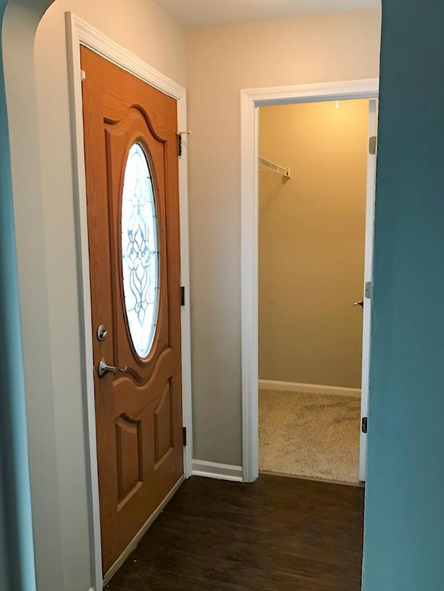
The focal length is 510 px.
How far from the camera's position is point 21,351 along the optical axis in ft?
4.80

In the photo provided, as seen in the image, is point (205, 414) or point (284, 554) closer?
point (284, 554)

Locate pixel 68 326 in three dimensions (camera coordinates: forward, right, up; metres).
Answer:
(1.83, -0.55, -0.11)

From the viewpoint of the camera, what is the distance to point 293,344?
436cm

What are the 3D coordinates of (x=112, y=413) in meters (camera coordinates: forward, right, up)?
(2.15, -0.46, -0.50)

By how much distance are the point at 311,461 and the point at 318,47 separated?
239cm

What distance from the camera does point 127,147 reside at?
2.21m

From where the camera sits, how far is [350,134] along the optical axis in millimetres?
3982

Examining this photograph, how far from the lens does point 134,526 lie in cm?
238

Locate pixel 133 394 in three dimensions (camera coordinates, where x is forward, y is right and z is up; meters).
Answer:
(2.34, -0.41, -0.46)

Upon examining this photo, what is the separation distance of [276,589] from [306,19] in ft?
8.82

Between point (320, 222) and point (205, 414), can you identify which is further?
point (320, 222)

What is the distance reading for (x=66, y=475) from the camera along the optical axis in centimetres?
185

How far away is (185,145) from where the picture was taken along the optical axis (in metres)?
2.82

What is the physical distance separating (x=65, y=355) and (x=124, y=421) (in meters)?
0.60

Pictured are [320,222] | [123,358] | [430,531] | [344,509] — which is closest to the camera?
[430,531]

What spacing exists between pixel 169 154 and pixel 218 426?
157cm

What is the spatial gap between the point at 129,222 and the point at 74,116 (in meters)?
0.59

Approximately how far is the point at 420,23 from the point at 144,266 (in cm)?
171

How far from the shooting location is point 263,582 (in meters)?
2.17

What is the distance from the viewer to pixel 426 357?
1.01m

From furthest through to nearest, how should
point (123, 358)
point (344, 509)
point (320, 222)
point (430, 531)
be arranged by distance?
point (320, 222)
point (344, 509)
point (123, 358)
point (430, 531)

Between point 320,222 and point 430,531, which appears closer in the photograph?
point 430,531
